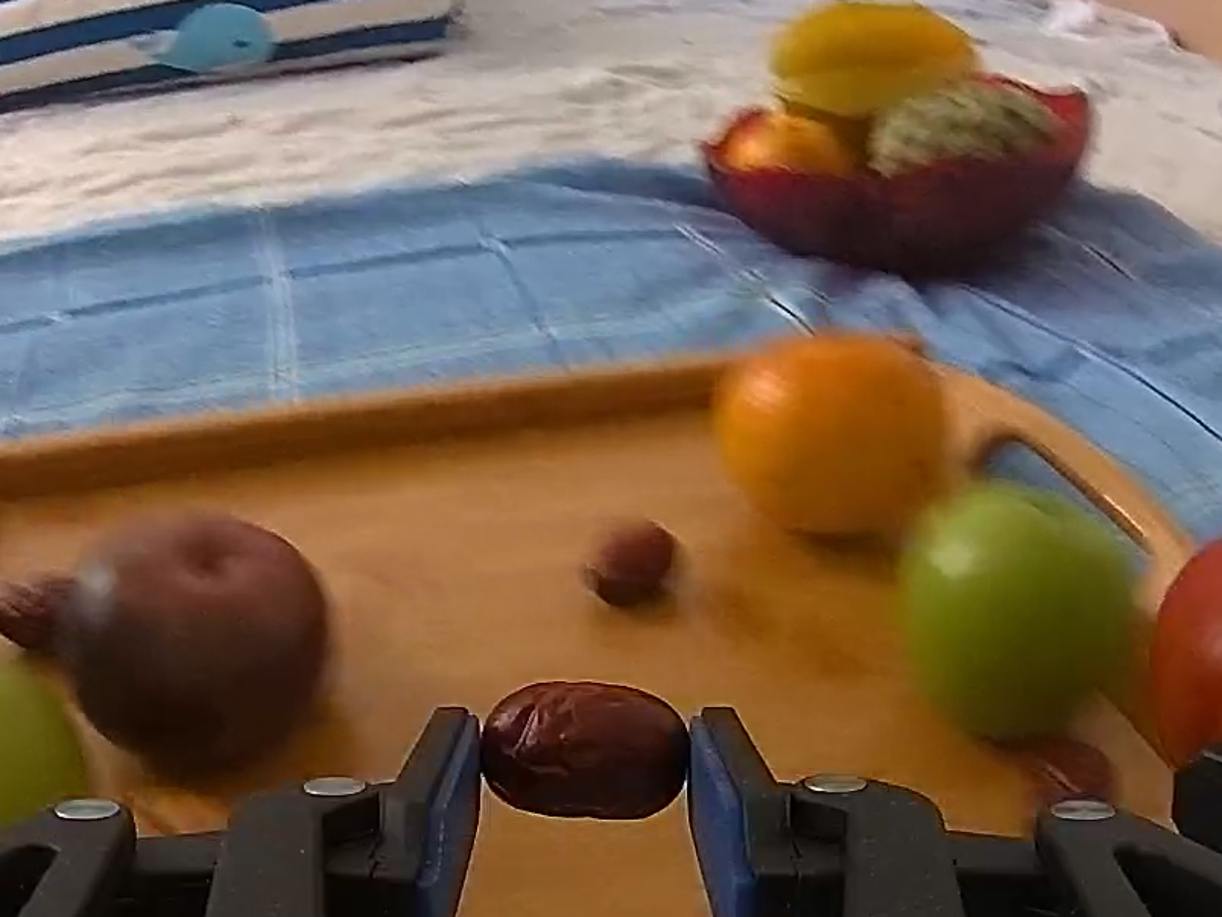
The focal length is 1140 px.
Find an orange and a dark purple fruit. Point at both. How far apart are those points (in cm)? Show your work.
Orange: pixel (827, 426), depth ≈ 30.5 cm
Dark purple fruit: pixel (566, 748), depth ≈ 15.2 cm
Offset in the image plane ≈ 8.3 cm
Depth offset = 30.5 - 15.2 = 15.3 cm
Distance = sqrt(offset in the image plane^2 + depth offset^2) = sqrt(8.3^2 + 15.3^2) = 17.4 cm
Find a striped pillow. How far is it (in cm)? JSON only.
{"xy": [143, 0], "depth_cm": 95.4}
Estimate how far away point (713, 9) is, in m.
1.31
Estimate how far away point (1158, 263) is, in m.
0.55
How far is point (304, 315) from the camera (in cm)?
49.5
